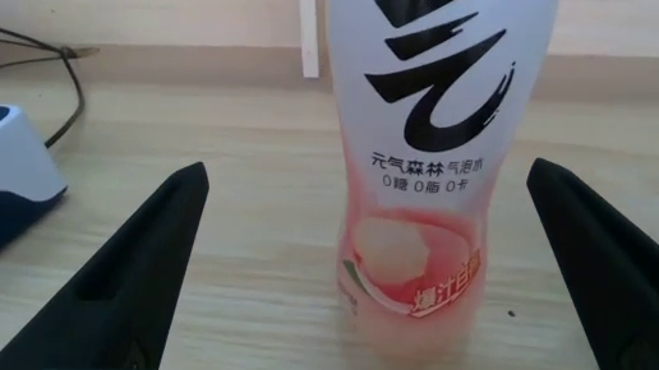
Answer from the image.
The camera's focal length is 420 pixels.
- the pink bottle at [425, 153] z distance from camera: 5 inches
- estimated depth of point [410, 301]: 6 inches
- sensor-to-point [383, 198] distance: 5 inches
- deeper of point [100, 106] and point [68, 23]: point [68, 23]
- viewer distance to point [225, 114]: 16 inches
